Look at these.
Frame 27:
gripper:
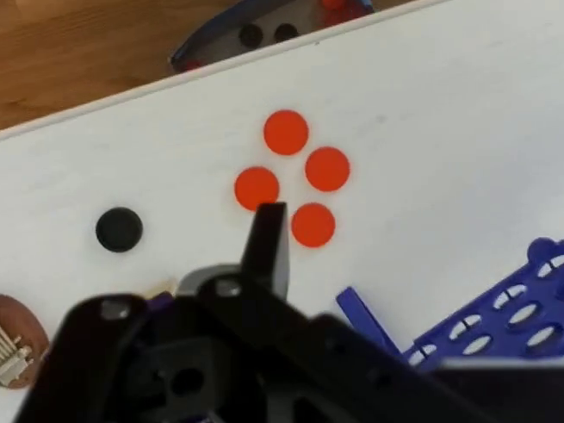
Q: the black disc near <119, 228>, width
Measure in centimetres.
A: 3.5 centimetres
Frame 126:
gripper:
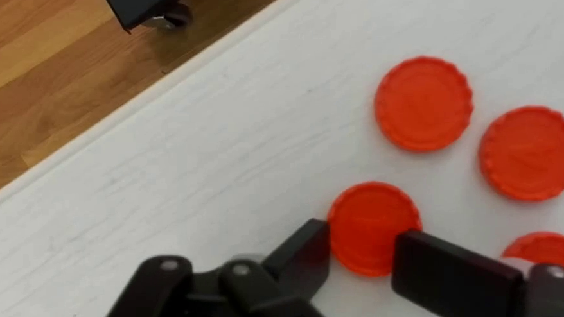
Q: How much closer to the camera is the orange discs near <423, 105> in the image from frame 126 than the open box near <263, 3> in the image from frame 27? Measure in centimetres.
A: 67.9 centimetres
